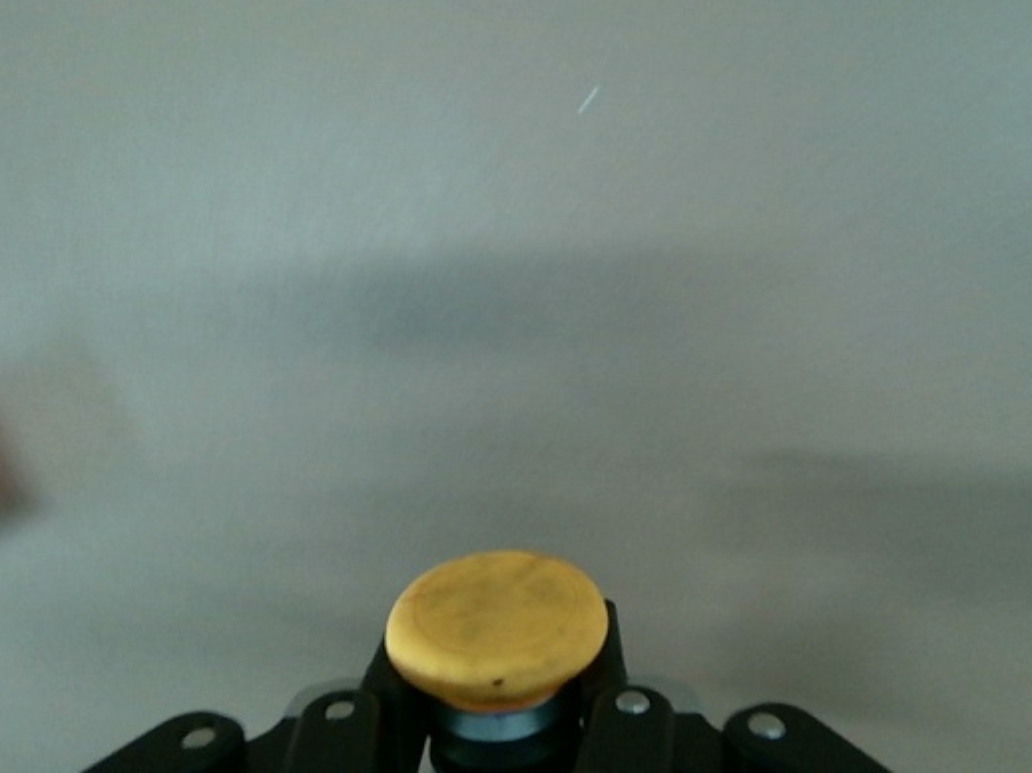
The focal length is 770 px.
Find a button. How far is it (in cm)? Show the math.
Pixel: (493, 628)
Edge pixels: (387, 630), (606, 630)
Span in the image = 606 - 387 = 219 px
Actual span: about 3.8 cm
Distance = focal length * actual span / span in the image = 770 * 3.8 / 219 = 13.4 cm
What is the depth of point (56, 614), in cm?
34.2
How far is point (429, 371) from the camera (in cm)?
26.3
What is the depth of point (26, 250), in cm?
30.7
